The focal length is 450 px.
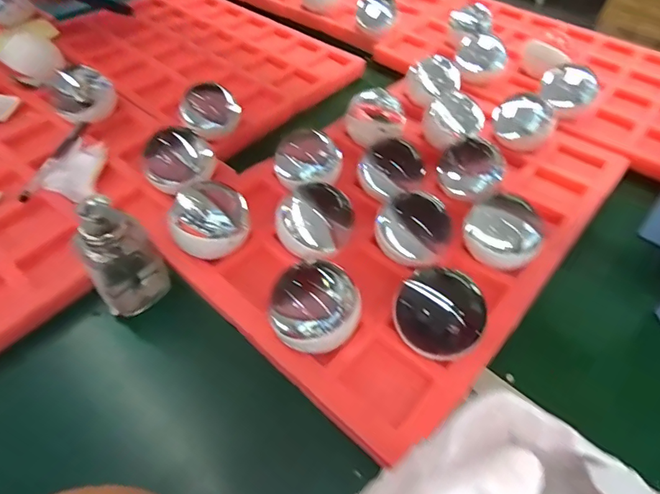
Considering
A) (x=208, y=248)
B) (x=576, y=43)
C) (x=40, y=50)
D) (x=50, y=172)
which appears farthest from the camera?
(x=576, y=43)

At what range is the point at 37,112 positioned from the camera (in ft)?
1.998

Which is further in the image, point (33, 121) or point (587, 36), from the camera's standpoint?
point (587, 36)

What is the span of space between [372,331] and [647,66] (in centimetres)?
70.2

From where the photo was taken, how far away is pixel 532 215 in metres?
0.457

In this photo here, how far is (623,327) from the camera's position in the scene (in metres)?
0.579

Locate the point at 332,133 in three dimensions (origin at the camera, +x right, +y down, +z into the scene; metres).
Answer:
(0.004, -0.161, 0.615)

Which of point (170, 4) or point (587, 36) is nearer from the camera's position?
point (587, 36)

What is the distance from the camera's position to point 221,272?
45.8 centimetres

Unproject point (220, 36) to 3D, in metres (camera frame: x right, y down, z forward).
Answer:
(-0.200, -0.387, 0.794)

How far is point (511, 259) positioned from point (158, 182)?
1.223ft

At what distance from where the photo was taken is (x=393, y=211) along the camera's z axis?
443mm

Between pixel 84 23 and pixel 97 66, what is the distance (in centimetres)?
14.8

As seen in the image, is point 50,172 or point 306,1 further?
point 306,1

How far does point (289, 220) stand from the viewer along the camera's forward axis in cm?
42.0

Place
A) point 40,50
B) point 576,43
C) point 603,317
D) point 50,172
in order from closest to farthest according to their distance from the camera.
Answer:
point 50,172 → point 603,317 → point 40,50 → point 576,43

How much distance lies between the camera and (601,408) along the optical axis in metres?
0.581

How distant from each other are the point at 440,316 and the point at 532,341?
34.3cm

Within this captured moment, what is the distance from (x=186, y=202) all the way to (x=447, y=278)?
0.257 meters

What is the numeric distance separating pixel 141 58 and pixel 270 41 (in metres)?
0.227

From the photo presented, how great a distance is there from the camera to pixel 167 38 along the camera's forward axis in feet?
2.611

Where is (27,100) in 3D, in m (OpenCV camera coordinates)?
(-0.423, -0.207, 0.620)

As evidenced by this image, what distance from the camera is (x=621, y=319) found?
0.582 m
